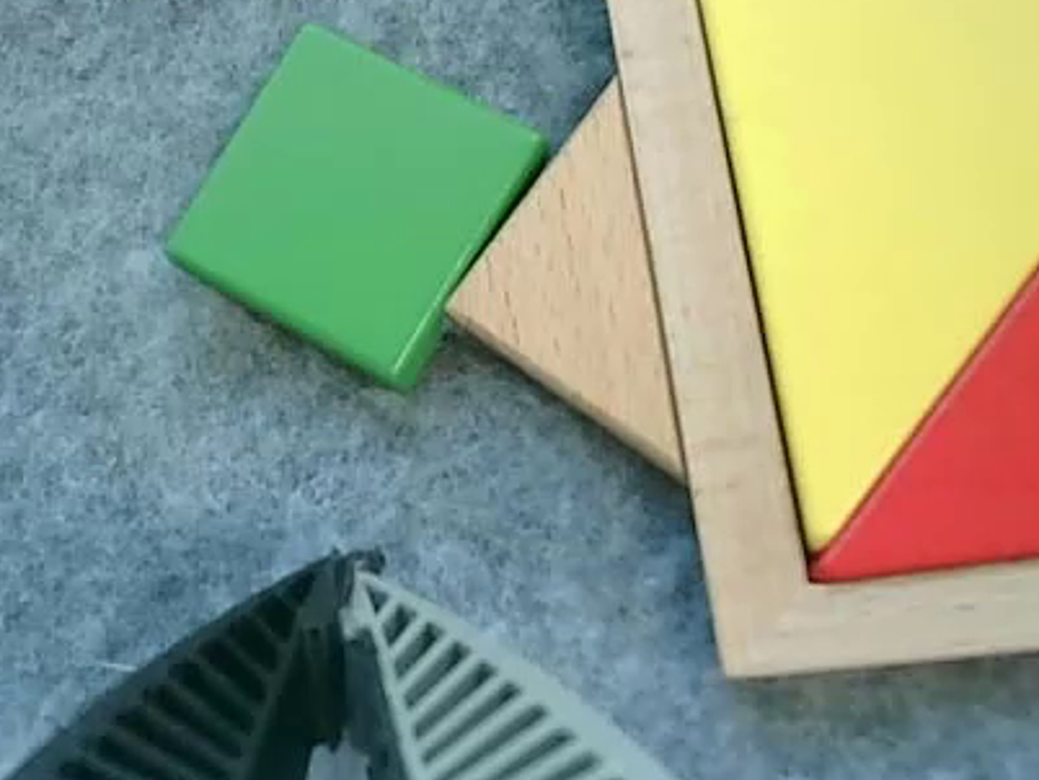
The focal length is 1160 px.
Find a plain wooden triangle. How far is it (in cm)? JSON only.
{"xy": [582, 290], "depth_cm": 13.7}
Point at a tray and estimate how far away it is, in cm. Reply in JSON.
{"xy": [686, 313], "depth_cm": 13.3}
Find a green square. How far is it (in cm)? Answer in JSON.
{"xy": [355, 200], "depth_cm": 14.5}
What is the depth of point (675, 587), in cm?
13.8
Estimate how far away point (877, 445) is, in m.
0.124
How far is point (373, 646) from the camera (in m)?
0.114
